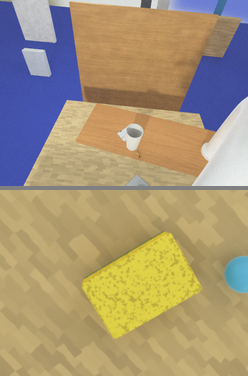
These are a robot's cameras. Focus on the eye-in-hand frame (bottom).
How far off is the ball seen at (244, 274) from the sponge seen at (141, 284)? 10 cm
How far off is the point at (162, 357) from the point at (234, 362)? 8 cm
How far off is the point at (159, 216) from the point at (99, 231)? 6 cm
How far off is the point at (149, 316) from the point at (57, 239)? 12 cm
